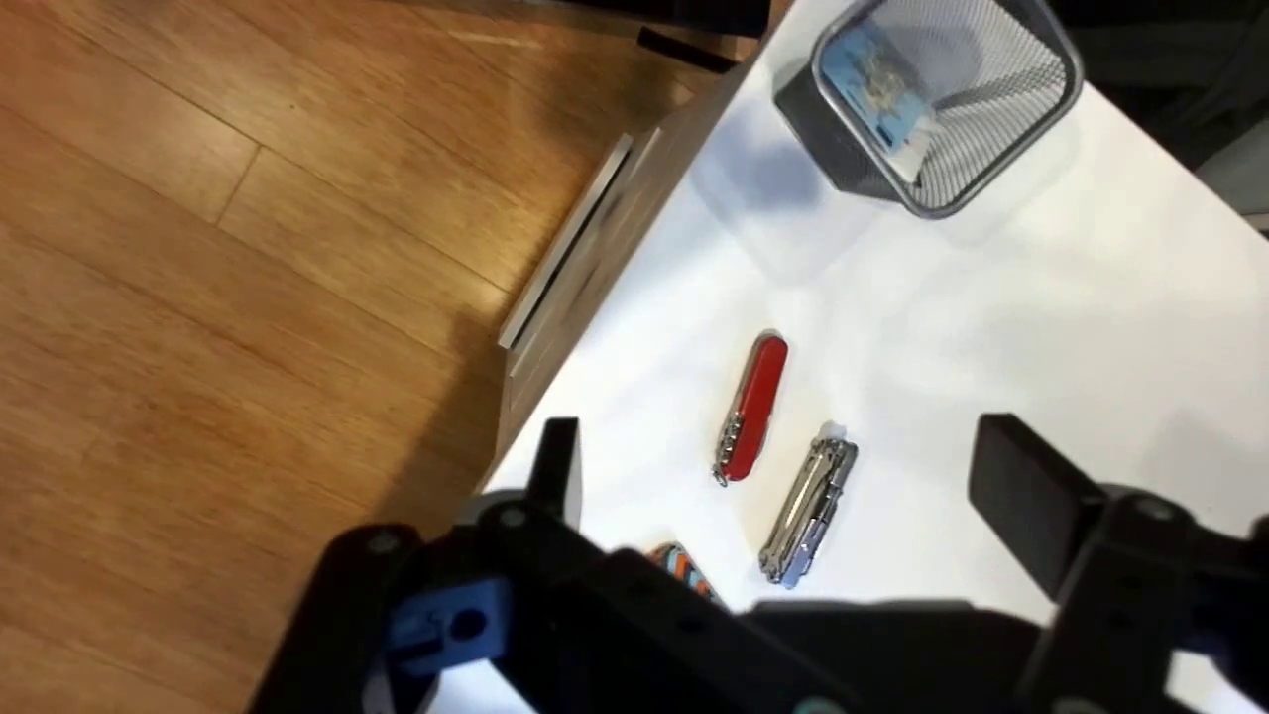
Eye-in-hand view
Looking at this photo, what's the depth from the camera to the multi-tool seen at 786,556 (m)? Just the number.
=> 0.443
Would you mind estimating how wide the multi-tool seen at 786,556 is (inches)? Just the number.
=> 1.1
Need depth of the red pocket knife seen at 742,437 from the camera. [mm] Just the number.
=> 425
